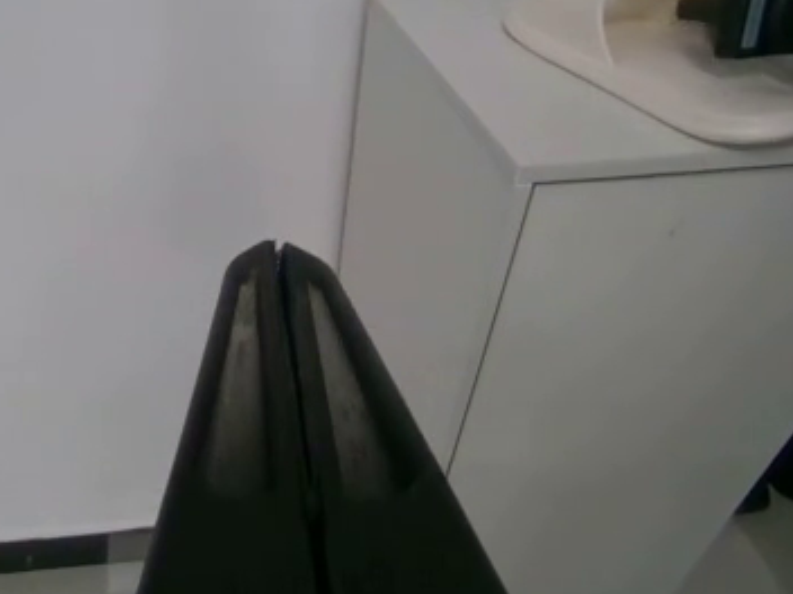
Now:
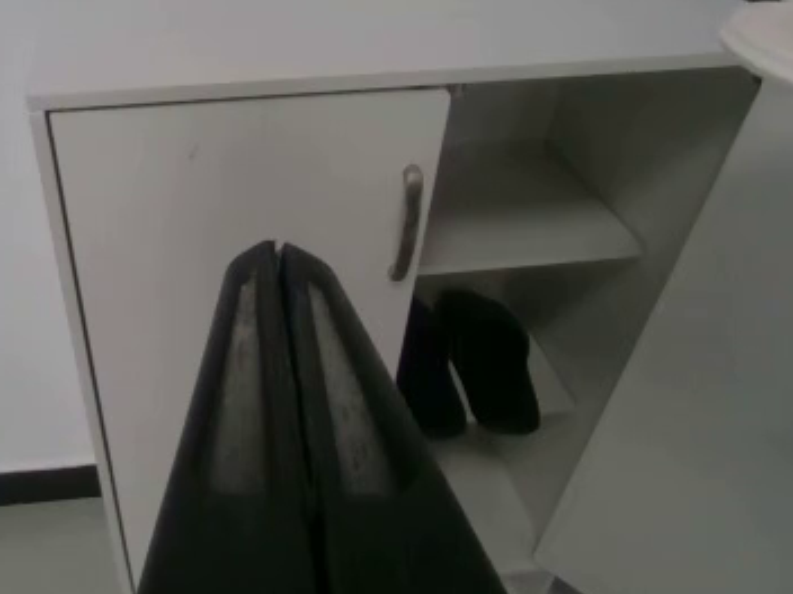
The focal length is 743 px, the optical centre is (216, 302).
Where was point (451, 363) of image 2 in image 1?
hidden
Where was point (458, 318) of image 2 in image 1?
hidden
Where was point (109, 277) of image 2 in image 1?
[524, 366]
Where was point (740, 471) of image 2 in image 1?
out of view
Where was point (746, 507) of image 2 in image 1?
out of view
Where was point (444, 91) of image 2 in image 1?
out of view
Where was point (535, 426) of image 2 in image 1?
out of view
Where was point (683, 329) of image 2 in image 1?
out of view
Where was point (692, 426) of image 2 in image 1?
out of view
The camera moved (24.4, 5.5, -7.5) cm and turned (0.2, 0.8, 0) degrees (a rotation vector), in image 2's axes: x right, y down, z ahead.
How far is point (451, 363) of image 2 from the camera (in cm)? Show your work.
In image 1: hidden, so can't triangulate
Depth by eye ~ 84.9 cm
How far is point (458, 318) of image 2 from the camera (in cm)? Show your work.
In image 1: hidden, so can't triangulate
Depth by eye ~ 87.0 cm
